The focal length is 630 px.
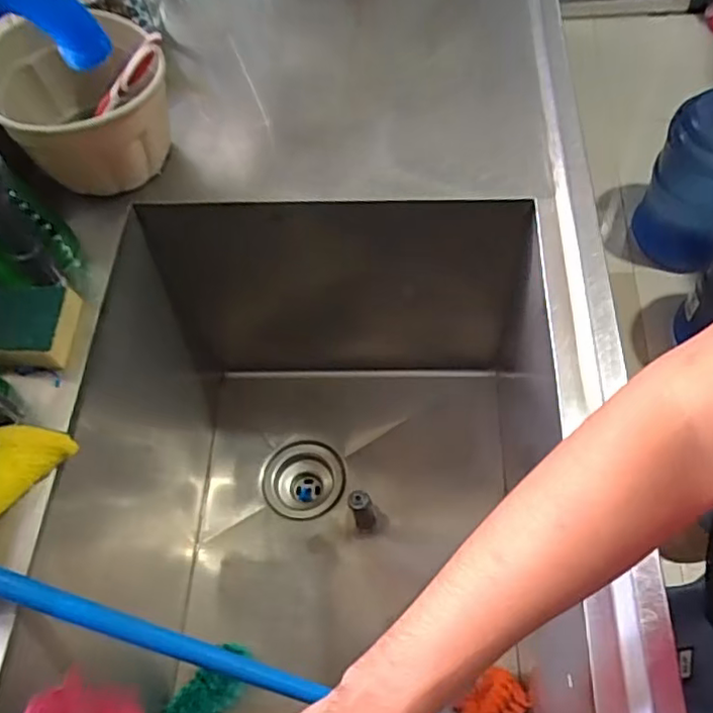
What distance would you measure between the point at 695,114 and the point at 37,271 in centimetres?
134.3

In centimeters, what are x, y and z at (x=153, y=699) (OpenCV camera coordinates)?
(-23.8, 40.3, 72.6)

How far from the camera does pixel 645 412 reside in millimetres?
268

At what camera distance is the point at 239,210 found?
690mm

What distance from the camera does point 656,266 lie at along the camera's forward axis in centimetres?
160.8

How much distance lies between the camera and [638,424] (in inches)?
10.59

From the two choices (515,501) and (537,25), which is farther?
(537,25)

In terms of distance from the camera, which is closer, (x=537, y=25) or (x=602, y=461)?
(x=602, y=461)

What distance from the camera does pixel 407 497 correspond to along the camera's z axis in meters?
0.859

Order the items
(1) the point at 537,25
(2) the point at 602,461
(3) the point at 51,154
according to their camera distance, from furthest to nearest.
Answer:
(1) the point at 537,25 > (3) the point at 51,154 > (2) the point at 602,461

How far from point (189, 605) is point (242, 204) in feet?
1.610

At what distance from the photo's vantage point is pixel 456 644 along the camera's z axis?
30.5 centimetres

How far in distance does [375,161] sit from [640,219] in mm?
1023

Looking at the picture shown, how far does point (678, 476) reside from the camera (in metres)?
0.267

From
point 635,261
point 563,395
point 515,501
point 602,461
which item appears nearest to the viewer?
point 602,461

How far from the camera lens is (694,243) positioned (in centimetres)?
149.3

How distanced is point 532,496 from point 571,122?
1.842ft

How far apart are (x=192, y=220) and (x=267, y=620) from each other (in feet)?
1.604

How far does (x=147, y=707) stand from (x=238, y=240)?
1.805ft

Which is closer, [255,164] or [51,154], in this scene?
[51,154]

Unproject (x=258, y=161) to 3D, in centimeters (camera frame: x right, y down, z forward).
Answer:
(-10.5, -21.0, 71.0)

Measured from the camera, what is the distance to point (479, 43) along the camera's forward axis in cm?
83.0

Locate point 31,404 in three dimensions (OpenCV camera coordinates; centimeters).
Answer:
(-29.8, 4.6, 59.9)
